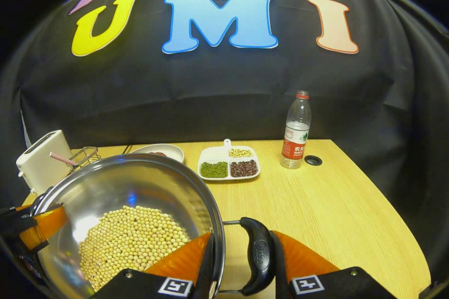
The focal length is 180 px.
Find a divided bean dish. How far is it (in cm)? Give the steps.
Position in the image: (228, 162)
Endpoints: (198, 159), (258, 159)
Size in pixels = 258 - 198 = 60 px
Physical size: about 16.3 cm
Distance = focal length * physical size / size in pixels = 180 * 16.3 / 60 = 48.9 cm
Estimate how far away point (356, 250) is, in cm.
22.9
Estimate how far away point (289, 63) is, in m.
0.45
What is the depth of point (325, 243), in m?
0.26
